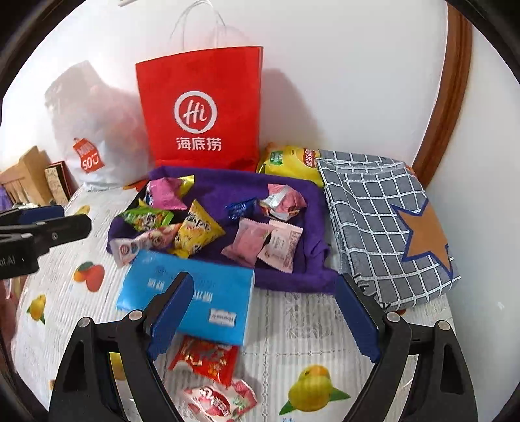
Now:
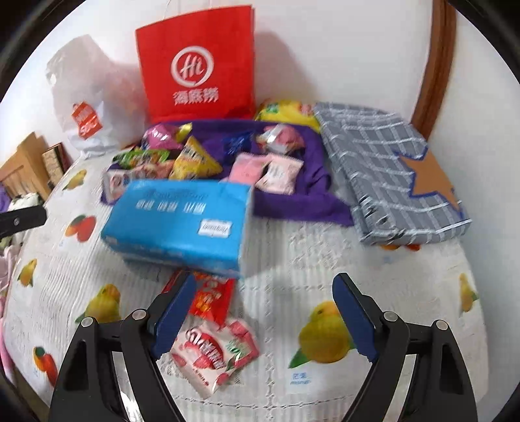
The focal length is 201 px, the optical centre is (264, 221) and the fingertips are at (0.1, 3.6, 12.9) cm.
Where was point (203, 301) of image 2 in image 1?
[213, 368]
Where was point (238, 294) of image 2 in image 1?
[240, 358]
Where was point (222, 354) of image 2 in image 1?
[229, 406]
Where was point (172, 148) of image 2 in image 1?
[176, 209]
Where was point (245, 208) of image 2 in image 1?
[249, 295]
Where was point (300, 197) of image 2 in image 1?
[298, 276]
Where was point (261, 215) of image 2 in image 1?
[261, 287]
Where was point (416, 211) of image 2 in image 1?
[407, 276]
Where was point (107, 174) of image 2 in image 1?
[115, 242]
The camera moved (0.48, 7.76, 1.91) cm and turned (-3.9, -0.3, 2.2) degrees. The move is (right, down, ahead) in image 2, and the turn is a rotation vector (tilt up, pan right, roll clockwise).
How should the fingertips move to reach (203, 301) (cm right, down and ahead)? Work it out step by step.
Same point in image 1: (213, 368)
Lens distortion: too large to triangulate
Estimated depth ≈ 15.5 cm
Right of the camera ≈ -5.1 cm
Down from the camera ≈ 6.8 cm
Offset = (right, down, depth) - fingertips = (-5.1, 6.8, 15.5) - (0.1, 3.6, 12.9) = (-5.2, 3.2, 2.6) cm
Would the fingertips close on that exact spot? no
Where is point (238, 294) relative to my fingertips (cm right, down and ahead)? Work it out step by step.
Same point in image 1: (240, 358)
Lens distortion: too large to triangulate
Estimated depth ≈ 18.7 cm
Right of the camera ≈ -2.5 cm
Down from the camera ≈ 7.2 cm
Offset = (right, down, depth) - fingertips = (-2.5, 7.2, 18.7) - (0.1, 3.6, 12.9) = (-2.6, 3.6, 5.8) cm
Would the fingertips close on that exact spot? no
